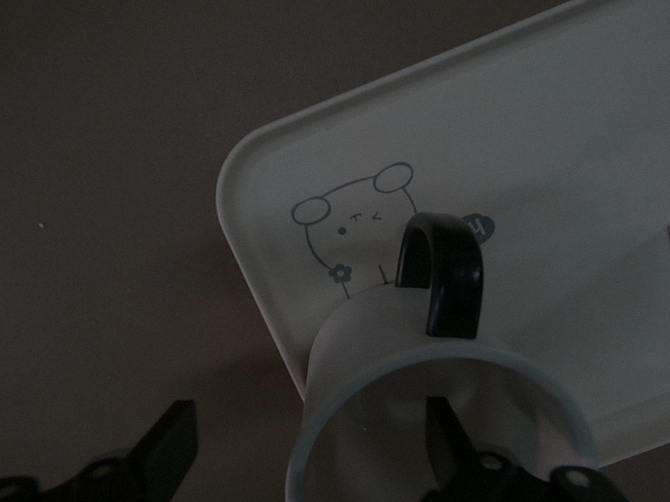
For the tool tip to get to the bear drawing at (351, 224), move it 0.02 m right, 0.07 m up and 0.03 m forward.
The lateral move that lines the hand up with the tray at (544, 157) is 0.11 m right.
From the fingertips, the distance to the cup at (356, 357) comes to 0.05 m.
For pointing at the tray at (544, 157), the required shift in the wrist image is up.
